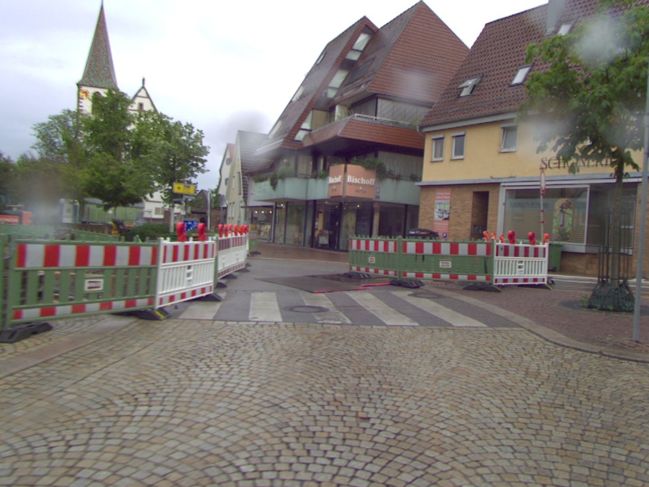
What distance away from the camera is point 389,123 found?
29.4m

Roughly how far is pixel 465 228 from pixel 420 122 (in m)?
5.61

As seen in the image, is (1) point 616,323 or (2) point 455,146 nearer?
(1) point 616,323

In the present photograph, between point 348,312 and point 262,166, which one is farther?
point 262,166

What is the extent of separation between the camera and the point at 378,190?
29469 mm

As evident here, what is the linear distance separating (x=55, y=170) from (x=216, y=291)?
1401 inches

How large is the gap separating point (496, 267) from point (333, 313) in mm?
5410

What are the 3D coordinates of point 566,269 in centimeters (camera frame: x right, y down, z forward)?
(920, 95, 2097)

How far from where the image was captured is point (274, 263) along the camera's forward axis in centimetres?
1970

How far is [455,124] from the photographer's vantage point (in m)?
25.1

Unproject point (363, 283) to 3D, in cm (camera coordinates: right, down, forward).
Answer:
(103, 99, 1433)

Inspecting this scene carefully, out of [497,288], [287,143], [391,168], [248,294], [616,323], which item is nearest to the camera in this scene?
[616,323]

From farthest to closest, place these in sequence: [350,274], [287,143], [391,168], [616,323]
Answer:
[287,143], [391,168], [350,274], [616,323]

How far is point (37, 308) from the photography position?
6126 mm

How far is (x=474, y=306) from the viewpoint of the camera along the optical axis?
9710 mm

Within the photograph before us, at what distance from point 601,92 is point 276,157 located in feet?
99.9

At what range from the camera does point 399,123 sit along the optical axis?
29.7m

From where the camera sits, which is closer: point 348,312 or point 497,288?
point 348,312

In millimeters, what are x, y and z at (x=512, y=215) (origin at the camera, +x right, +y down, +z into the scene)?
(7705, -1085, 22469)

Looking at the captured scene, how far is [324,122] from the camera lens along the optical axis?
34981 millimetres

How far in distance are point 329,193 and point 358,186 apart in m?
2.06

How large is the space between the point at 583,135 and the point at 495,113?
14.0 m

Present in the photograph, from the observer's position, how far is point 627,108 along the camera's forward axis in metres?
9.06
